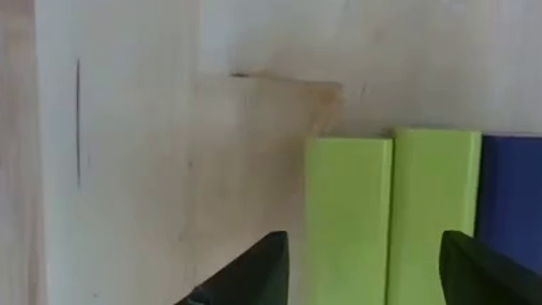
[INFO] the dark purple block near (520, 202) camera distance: 122 mm
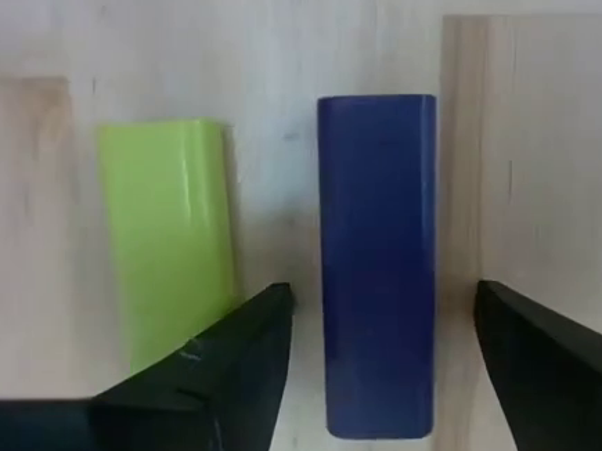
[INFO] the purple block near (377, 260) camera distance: 92 mm
